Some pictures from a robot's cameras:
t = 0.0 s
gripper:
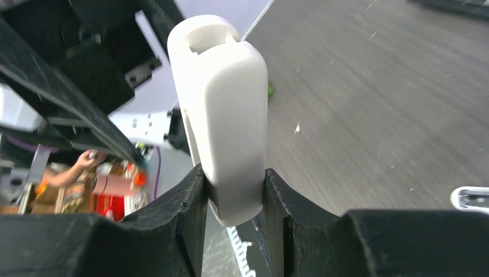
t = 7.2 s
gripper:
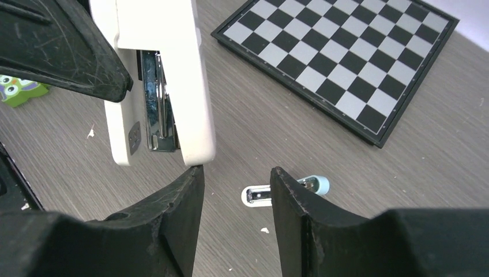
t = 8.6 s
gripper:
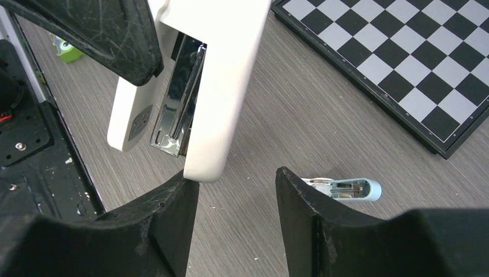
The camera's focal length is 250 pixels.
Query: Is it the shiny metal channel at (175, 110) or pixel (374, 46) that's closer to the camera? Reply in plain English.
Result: In this photo, of the shiny metal channel at (175, 110) and pixel (374, 46), the one closer to the camera is the shiny metal channel at (175, 110).
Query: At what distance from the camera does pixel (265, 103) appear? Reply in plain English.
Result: The z-distance from the camera to pixel (265, 103) is 34.5 centimetres.
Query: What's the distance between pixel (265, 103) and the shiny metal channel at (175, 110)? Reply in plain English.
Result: Taking depth into account, pixel (265, 103) and the shiny metal channel at (175, 110) are 25.5 centimetres apart.
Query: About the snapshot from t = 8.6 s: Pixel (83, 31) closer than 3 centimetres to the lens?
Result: No
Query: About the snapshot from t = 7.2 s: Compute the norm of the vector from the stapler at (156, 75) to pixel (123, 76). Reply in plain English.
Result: Straight-line distance, the stapler at (156, 75) to pixel (123, 76): 1.7 centimetres.
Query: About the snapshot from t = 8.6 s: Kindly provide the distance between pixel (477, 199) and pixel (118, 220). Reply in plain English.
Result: A string stretched from pixel (477, 199) to pixel (118, 220) would measure 40.0 centimetres.
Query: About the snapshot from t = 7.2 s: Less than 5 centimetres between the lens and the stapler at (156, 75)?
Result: No
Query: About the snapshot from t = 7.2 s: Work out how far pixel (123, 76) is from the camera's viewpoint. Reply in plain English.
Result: Seen from the camera, pixel (123, 76) lies at a depth of 10.4 centimetres.
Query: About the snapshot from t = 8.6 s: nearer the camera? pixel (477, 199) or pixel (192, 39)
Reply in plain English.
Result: Of pixel (477, 199) and pixel (192, 39), the lower depth value goes to pixel (192, 39).
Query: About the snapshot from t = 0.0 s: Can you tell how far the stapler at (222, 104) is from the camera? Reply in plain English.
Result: The stapler at (222, 104) appears at a camera distance of 8.5 centimetres.
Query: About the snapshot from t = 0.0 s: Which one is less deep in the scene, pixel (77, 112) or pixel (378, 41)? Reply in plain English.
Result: Comparing pixel (77, 112) with pixel (378, 41), the nearer to the camera is pixel (77, 112).
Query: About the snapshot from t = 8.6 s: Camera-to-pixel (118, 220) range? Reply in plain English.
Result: The range from the camera to pixel (118, 220) is 6.9 centimetres.
